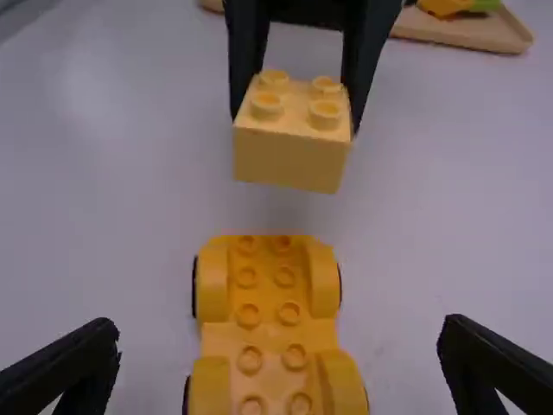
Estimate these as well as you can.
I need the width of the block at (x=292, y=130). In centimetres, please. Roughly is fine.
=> 3cm
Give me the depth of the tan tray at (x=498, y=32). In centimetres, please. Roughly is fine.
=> 40cm
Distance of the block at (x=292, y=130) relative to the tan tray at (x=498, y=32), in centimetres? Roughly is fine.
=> 45cm
